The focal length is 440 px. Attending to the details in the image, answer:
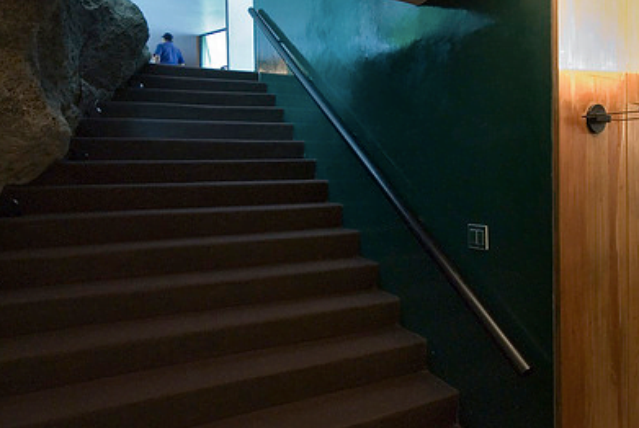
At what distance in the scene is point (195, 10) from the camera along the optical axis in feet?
27.1

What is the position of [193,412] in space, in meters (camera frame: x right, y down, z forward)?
(-0.52, 0.82, 1.89)

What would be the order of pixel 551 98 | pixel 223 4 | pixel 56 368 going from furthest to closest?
pixel 223 4, pixel 56 368, pixel 551 98

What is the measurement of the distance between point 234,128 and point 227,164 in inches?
25.3

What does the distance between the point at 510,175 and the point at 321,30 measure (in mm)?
2200

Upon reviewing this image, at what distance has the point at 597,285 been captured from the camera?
1.69 m

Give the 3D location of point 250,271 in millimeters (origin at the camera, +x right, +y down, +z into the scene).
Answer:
(-390, 322, 2534)

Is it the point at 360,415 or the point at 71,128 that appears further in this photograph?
the point at 71,128

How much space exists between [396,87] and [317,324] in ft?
4.58

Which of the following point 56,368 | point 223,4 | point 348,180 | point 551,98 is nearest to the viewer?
point 551,98

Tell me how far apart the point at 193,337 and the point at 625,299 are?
6.10 feet

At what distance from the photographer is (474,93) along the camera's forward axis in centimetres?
190

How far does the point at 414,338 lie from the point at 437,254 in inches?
22.3

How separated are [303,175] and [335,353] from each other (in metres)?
1.62

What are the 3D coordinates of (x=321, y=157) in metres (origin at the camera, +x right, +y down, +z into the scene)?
(0.02, -0.45, 3.37)

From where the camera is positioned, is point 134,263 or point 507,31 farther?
point 134,263

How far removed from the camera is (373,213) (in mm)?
2738

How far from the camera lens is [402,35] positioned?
2.37 meters

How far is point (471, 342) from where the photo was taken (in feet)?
6.75

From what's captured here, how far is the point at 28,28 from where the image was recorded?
1928mm

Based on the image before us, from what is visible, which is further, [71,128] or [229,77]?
[229,77]

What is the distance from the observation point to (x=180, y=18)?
859cm

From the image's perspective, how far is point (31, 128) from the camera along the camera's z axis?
85.4 inches
